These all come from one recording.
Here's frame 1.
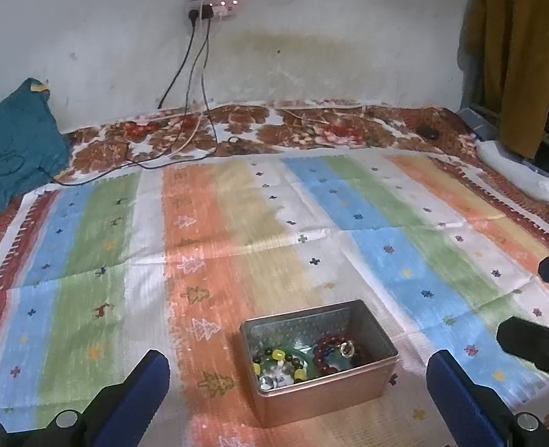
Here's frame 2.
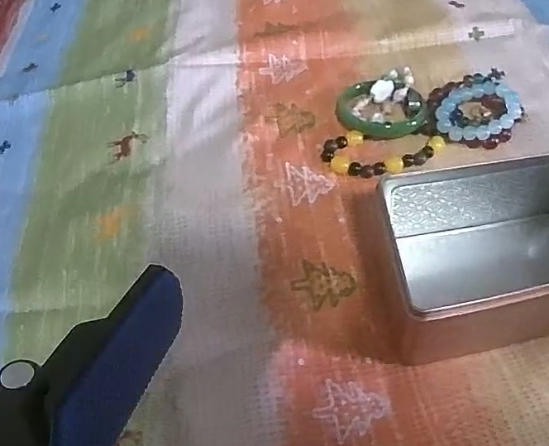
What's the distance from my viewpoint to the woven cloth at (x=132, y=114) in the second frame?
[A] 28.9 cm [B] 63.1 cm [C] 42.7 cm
[C]
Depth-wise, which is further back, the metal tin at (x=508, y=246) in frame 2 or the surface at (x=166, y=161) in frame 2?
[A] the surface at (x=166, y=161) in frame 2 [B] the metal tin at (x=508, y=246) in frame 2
[A]
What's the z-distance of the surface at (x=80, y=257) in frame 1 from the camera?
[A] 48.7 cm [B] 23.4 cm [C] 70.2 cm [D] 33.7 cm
[A]
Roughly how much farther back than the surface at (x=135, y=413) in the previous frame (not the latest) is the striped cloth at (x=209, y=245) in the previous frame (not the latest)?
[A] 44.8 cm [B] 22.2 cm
[A]
